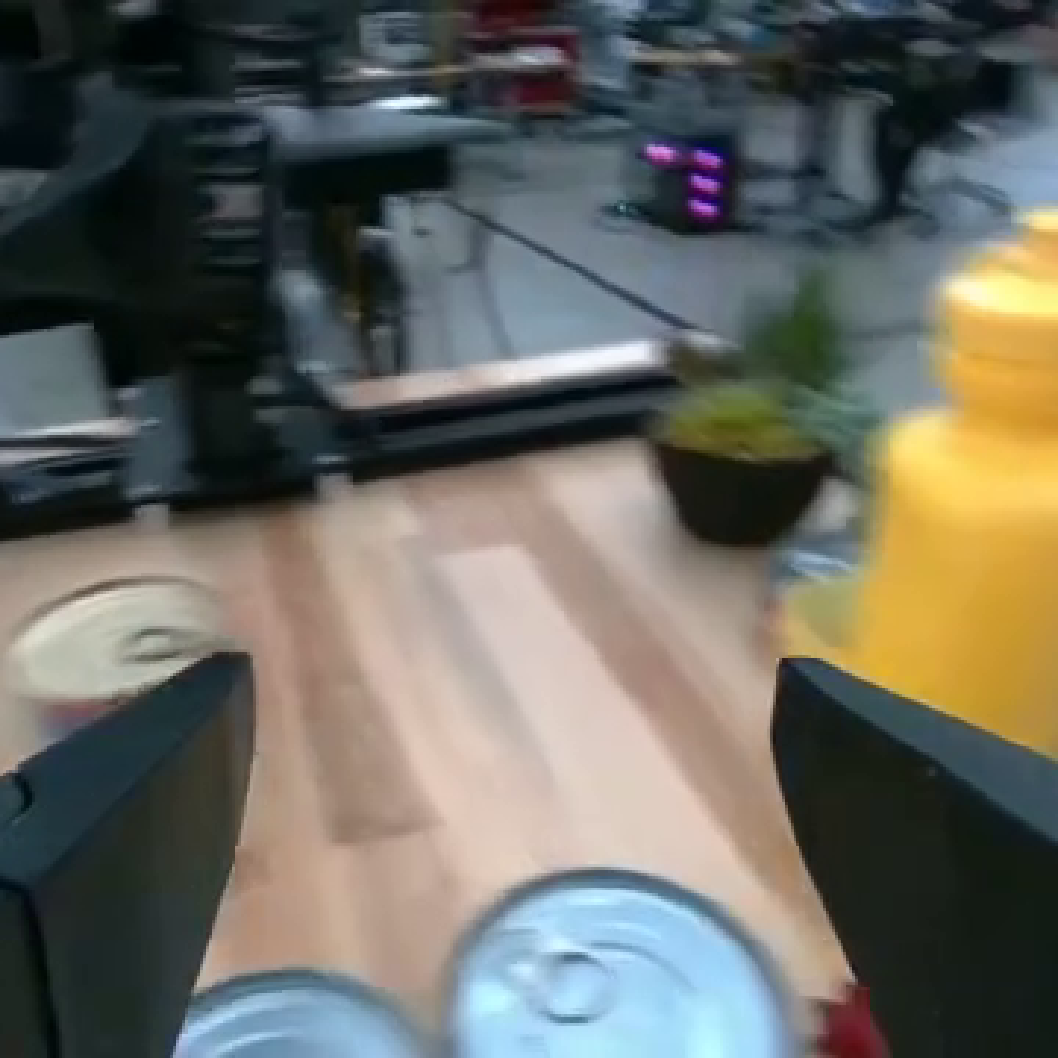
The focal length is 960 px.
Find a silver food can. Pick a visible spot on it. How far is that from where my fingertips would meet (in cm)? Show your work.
Where the fingertips would meet: at (517, 697), depth ≈ 10.9 cm
Silver food can: at (609, 971), depth ≈ 25.1 cm
Ahead = object depth - fingertip depth = 25.1 - 10.9 = 14.2 cm
Right of the fingertips ≈ 3.8 cm
Down from the fingertips ≈ 9.7 cm
Total distance = √(ahead² + right² + down²) = √(14.2² + 3.8² + 9.7²) = 17.6 cm
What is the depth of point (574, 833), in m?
0.33
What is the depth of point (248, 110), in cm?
30.4
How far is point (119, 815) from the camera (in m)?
0.07
